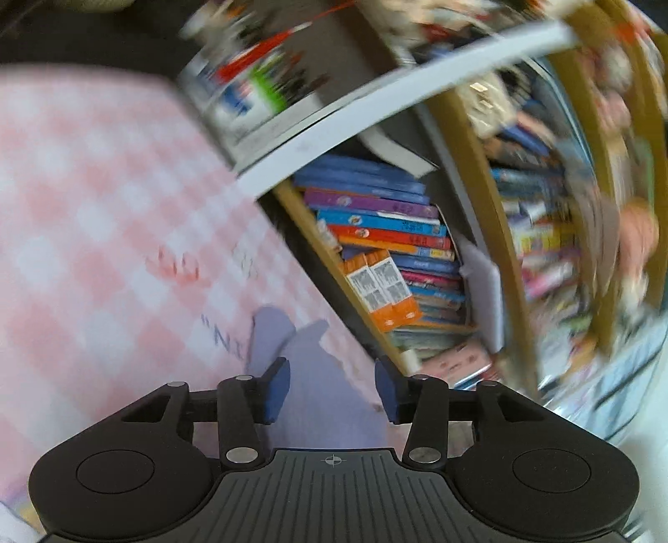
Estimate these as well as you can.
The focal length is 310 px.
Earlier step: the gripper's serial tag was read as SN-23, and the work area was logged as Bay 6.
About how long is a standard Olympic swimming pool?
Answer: A standard Olympic swimming pool is 50 metres long.
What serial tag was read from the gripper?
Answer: SN-23
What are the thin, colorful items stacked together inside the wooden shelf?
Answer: Books
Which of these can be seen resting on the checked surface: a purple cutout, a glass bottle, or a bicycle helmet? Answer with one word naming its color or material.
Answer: Purple
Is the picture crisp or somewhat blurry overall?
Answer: Somewhat blurry
I need to know which of the pink checked cloth seen at (105, 217) and the wooden bookshelf seen at (342, 284) is farther from the camera. Reply in plain English.
Answer: Probably the wooden bookshelf.
